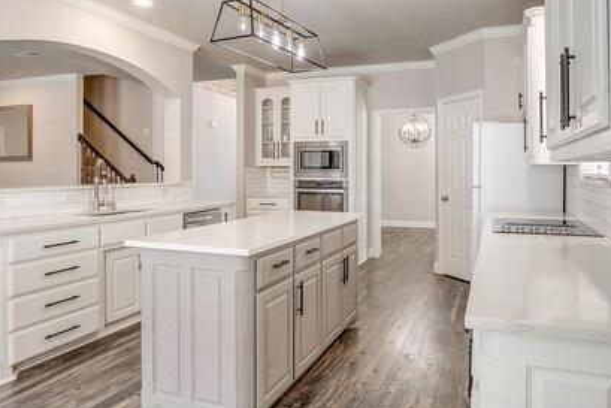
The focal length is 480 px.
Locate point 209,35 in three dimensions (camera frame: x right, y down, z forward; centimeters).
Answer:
(-97, -173, 482)

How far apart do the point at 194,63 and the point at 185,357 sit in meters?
4.71

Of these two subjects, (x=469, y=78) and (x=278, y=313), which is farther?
(x=469, y=78)

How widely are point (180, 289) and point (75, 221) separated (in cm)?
138

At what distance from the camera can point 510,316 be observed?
114 cm

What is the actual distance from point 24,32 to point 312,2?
2185 millimetres

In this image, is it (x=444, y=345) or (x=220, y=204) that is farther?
(x=220, y=204)

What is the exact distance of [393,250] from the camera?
6.86m

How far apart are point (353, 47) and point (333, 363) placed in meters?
3.63

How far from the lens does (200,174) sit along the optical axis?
790 centimetres

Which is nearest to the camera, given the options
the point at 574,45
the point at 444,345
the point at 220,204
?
the point at 574,45

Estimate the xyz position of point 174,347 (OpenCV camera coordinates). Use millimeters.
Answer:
(-610, 666, 2323)

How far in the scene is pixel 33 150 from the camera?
7.54m

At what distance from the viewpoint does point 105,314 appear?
11.6 feet

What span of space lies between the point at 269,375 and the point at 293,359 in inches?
10.5

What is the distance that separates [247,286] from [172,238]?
49 cm

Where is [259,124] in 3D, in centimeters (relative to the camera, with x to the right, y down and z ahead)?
(-61, -108, 642)

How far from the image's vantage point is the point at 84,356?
327 cm

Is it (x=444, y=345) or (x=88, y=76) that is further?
(x=88, y=76)

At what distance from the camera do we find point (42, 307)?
3.08 meters

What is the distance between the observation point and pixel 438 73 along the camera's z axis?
5.32 meters

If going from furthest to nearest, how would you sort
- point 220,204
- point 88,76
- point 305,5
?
point 88,76 > point 220,204 > point 305,5

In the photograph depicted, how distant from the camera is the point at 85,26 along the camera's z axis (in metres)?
3.99
